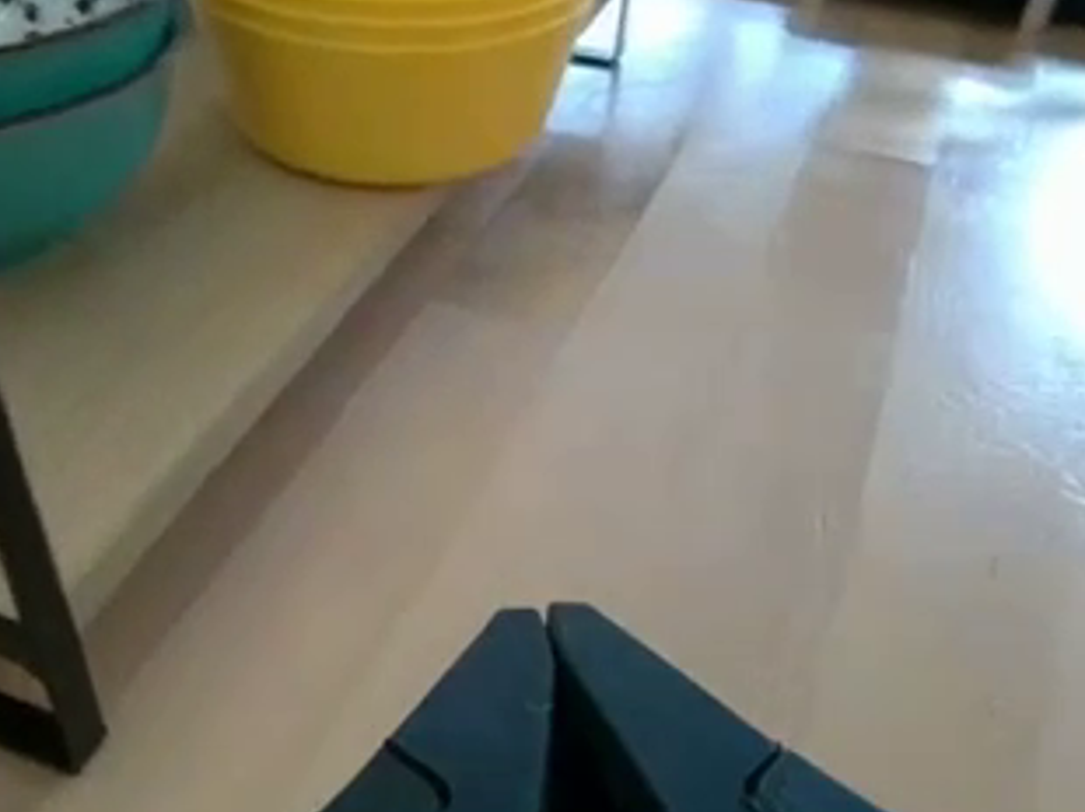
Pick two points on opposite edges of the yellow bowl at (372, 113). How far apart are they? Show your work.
Physical span ~ 9.0 cm
Edge pixels: (228, 97), (550, 100)
Span in the image = sqrt((550 - 228)**2 + (100 - 97)**2) = 322 px
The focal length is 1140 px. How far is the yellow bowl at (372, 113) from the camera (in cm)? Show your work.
Distance from the camera = focal length * physical span / span in the image = 1140 * 9.0 / 322 = 31.9 cm
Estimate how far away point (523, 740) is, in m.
0.076
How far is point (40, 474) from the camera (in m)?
0.232
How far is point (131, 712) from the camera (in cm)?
24.5
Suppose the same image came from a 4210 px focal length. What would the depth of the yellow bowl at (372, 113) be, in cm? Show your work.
Distance from the camera = focal length * physical span / span in the image = 4210 * 9.0 / 322 = 117.7 cm
